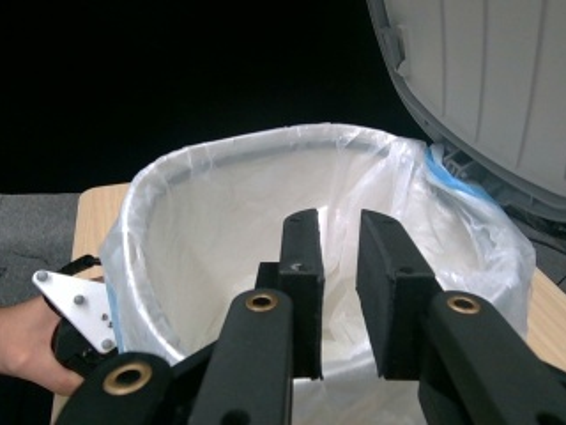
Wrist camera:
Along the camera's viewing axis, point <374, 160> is 11.6 inches out.
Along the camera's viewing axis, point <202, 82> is 43.1 inches out.
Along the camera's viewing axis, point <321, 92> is 44.4 inches out.
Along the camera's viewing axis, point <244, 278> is 13.6 inches out.
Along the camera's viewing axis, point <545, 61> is 6.4 inches out.
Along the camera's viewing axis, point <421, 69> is 10.1 inches out.
